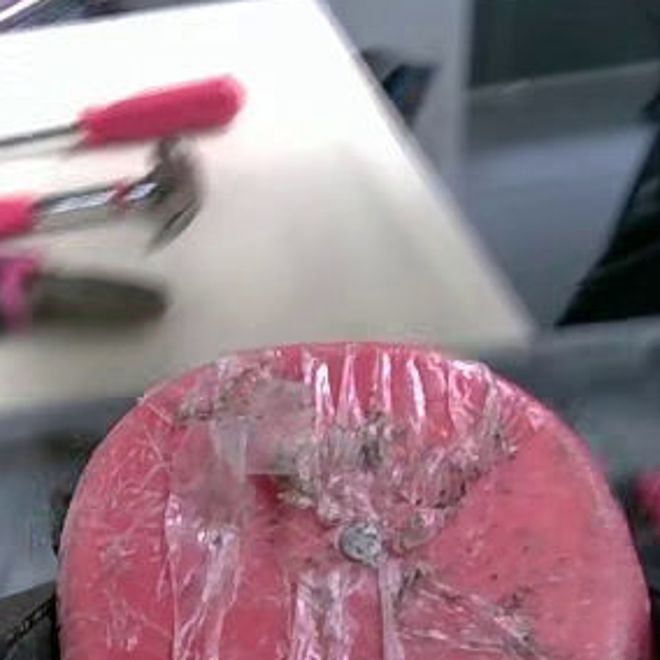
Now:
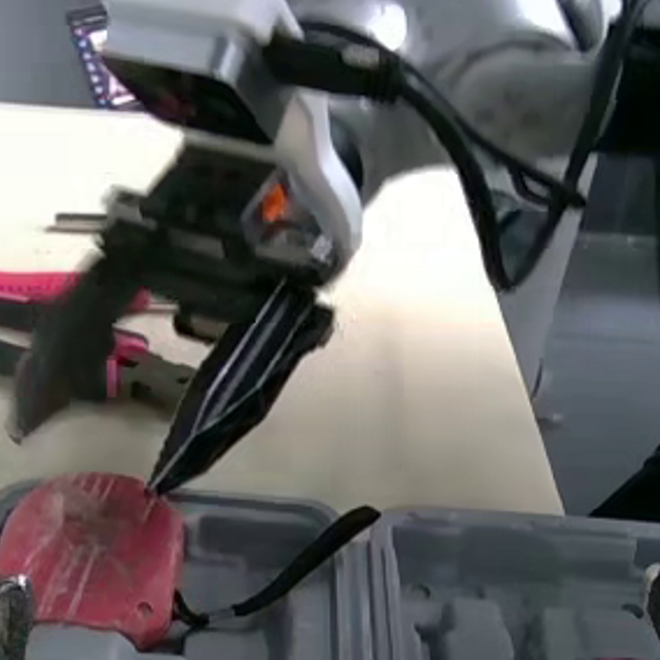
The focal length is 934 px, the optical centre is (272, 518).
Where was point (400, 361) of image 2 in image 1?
[325, 219]
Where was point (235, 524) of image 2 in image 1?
hidden
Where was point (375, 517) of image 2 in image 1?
hidden
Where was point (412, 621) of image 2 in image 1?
hidden
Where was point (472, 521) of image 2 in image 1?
hidden
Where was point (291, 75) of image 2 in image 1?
out of view
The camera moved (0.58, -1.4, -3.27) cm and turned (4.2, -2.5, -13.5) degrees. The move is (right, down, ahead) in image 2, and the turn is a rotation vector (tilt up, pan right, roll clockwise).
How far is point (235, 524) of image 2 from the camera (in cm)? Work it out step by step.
In image 1: hidden, so can't triangulate
Depth ≈ 30.9 cm
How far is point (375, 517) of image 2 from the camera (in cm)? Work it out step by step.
In image 1: hidden, so can't triangulate
Depth ≈ 30.0 cm
